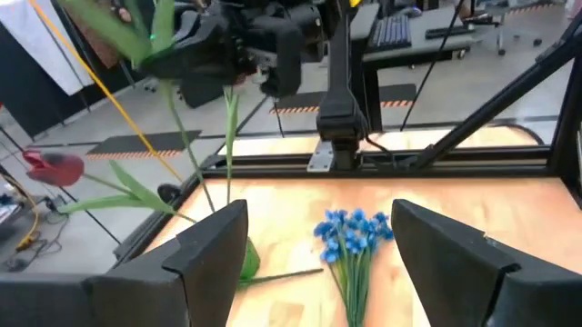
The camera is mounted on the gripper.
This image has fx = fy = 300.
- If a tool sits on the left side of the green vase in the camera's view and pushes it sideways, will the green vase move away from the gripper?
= no
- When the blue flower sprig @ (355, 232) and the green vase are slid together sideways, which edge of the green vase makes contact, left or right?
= right
